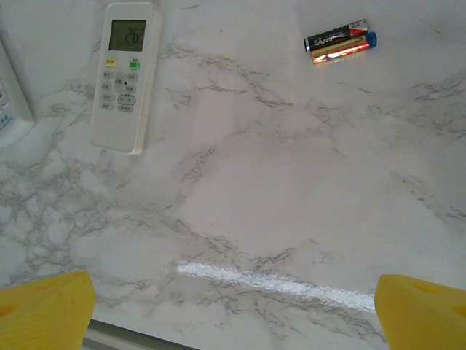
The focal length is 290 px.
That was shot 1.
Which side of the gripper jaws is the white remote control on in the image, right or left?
left
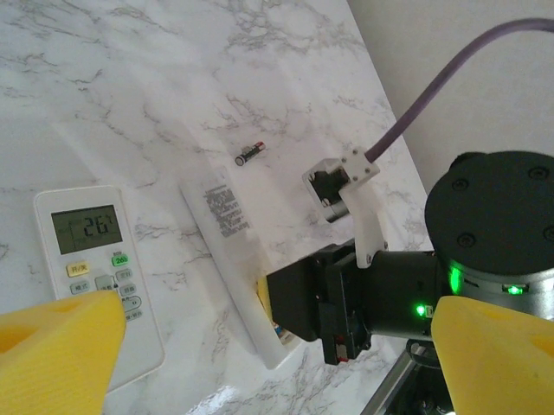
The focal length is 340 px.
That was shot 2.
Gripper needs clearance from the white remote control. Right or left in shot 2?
right
